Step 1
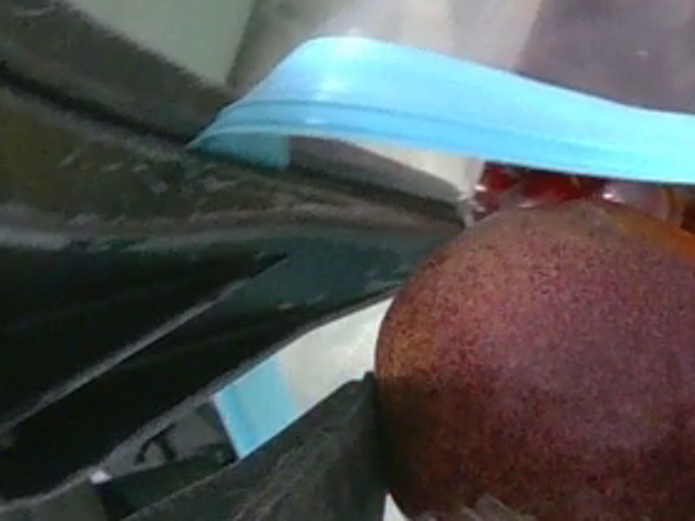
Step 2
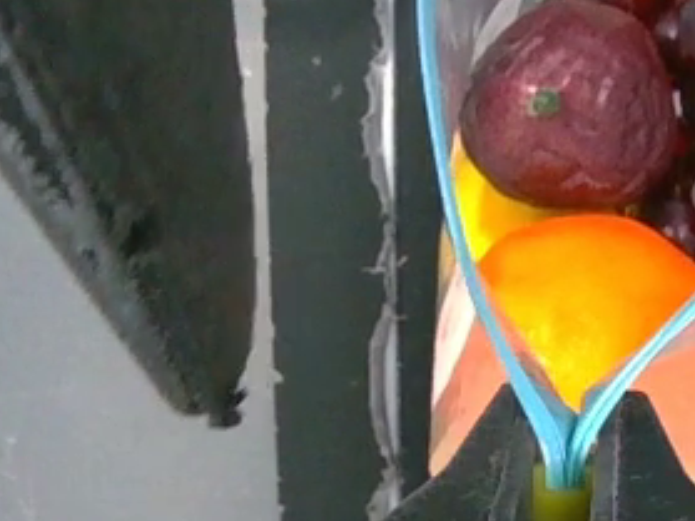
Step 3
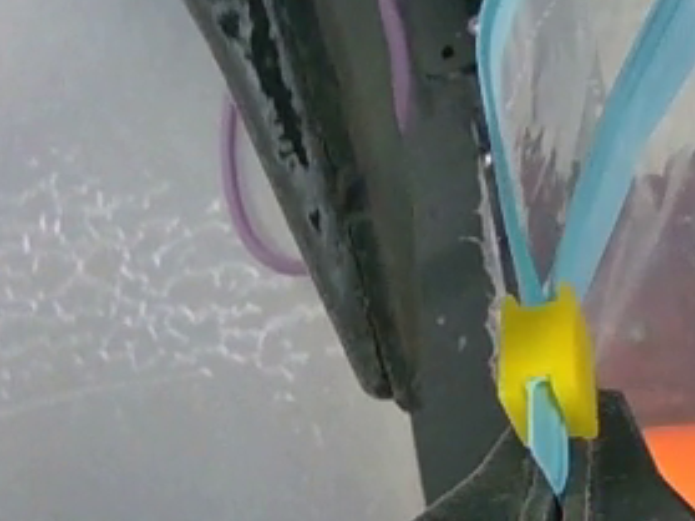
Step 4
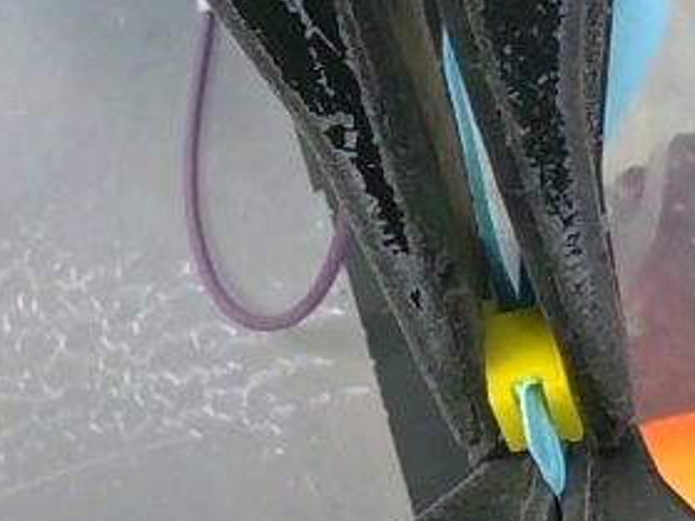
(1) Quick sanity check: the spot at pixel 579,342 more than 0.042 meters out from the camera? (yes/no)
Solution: Yes.
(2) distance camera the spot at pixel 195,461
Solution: 0.565 meters.
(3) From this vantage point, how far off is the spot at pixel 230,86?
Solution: 0.583 meters.
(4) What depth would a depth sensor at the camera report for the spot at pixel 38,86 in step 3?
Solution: 0.653 meters.
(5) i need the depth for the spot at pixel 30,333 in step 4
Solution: 0.632 meters.
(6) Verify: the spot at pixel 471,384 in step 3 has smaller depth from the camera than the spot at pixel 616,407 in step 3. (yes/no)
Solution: No.
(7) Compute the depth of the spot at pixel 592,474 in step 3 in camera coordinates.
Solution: 0.103 meters.
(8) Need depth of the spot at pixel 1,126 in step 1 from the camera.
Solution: 0.126 meters.
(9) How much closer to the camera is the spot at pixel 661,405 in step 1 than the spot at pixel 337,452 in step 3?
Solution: 0.391 meters.
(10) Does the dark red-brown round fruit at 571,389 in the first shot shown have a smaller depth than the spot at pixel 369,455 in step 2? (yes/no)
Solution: Yes.
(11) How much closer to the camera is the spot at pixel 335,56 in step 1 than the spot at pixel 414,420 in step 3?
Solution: 0.360 meters.
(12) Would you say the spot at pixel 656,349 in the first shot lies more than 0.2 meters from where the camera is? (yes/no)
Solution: No.
